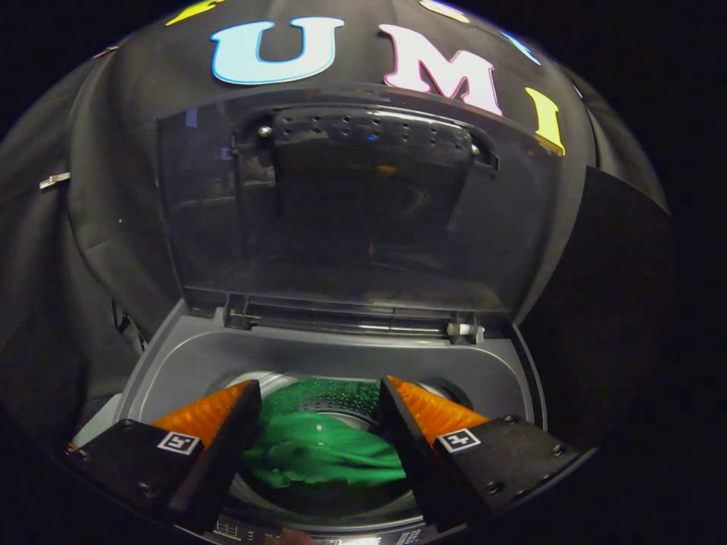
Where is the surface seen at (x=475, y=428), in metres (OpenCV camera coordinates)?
(0.050, 0.071, 0.074)

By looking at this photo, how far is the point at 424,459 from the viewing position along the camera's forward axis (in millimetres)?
65

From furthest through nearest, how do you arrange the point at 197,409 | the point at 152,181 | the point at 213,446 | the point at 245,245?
the point at 152,181 → the point at 245,245 → the point at 197,409 → the point at 213,446

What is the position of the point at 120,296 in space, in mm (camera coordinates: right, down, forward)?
(-842, 86, 549)

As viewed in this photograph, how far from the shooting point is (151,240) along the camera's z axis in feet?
1.610

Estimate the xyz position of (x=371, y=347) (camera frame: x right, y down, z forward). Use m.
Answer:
(0.009, 0.081, 0.224)

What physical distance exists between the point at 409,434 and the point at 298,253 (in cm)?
17.5

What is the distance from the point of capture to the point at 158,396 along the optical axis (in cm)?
13.6

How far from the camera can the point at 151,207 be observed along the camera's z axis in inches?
17.36

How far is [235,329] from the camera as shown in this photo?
0.705 ft

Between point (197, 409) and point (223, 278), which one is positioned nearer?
point (197, 409)

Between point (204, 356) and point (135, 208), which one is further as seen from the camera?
point (135, 208)

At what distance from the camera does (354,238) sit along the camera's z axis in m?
0.200

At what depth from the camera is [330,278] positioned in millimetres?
221

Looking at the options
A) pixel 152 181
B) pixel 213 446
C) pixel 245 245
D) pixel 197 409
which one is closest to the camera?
pixel 213 446

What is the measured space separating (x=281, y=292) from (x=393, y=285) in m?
0.106

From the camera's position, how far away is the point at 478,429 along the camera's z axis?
72 millimetres

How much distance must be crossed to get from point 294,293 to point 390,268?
0.094m

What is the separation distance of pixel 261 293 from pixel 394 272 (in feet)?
0.425

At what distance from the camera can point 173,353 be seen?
17.4 cm

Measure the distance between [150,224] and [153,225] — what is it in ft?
0.036

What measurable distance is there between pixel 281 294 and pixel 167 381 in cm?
15.5

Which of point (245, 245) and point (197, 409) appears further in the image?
point (245, 245)
